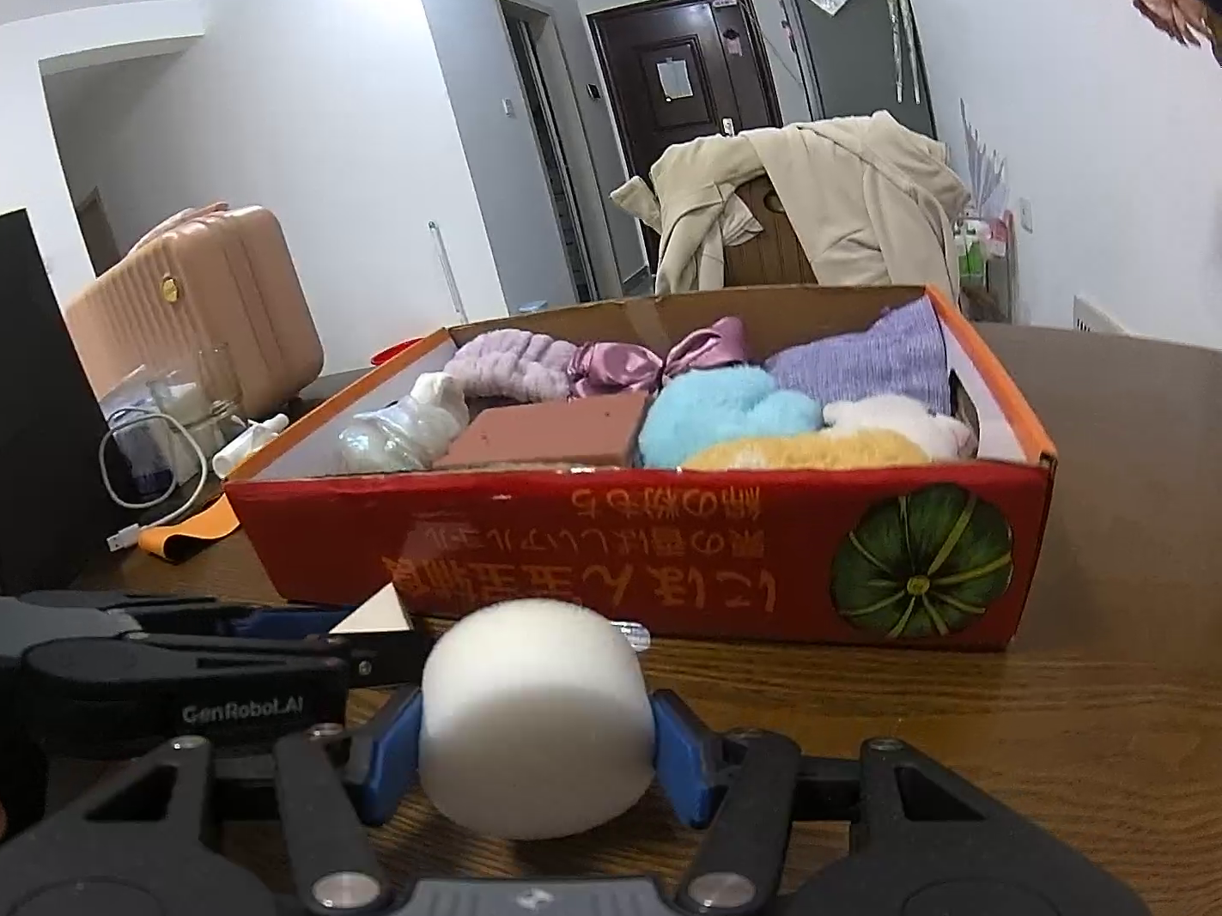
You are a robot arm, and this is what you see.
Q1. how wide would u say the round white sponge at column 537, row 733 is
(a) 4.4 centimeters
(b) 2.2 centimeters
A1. (a)

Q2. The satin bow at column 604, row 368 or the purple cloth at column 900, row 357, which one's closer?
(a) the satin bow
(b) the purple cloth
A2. (b)

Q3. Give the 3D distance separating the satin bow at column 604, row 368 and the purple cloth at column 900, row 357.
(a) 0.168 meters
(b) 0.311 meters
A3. (a)

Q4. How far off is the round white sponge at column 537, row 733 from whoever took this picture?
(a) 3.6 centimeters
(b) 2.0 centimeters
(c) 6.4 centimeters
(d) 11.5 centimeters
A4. (d)

